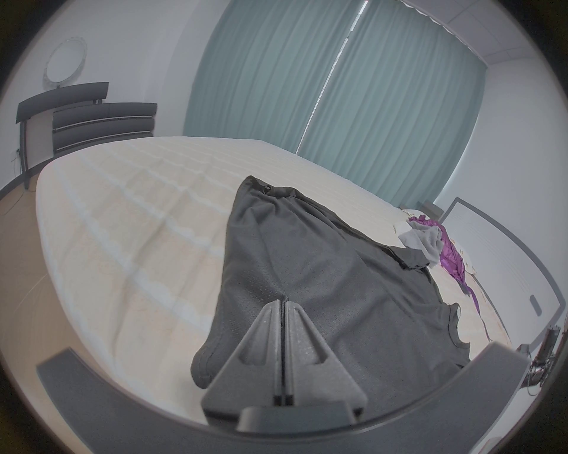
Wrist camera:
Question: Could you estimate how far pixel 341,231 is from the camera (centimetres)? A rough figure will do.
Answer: 30 cm

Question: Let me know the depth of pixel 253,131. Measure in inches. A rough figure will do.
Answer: 61 in

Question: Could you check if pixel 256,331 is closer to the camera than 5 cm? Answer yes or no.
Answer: No

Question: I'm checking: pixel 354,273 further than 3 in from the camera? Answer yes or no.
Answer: Yes

